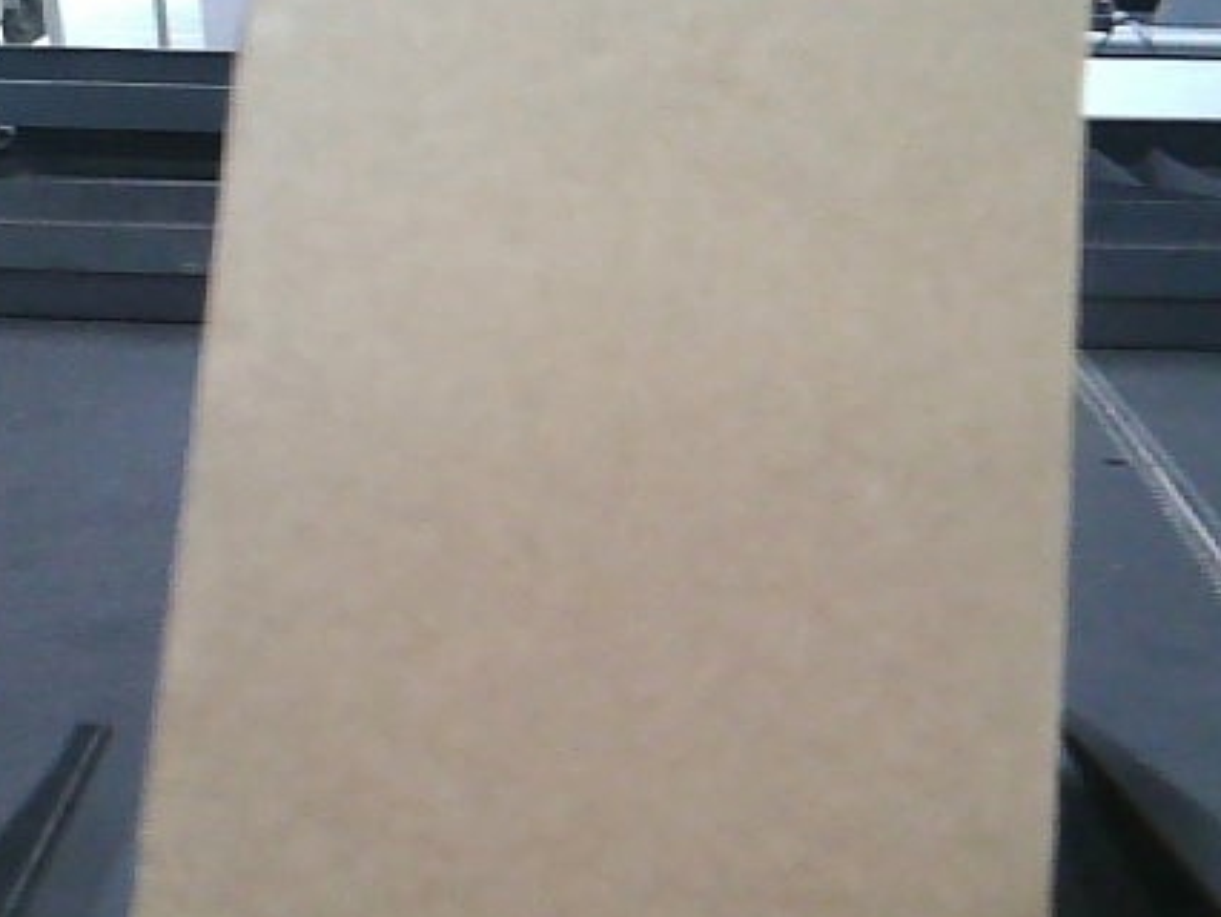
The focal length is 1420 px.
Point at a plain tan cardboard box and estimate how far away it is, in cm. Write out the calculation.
Pixel: (603, 780)
Edge pixels: (196, 457), (1063, 490)
Size in pixels = √((1063 − 196)² + (490 − 457)²) = 868 px
Actual size ≈ 5.5 cm
Distance = focal length × actual size ÷ size in pixels = 1420 × 5.5 ÷ 868 = 9.0 cm
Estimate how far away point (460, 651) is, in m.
0.089
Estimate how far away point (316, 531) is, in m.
0.090
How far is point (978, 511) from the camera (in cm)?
8.9
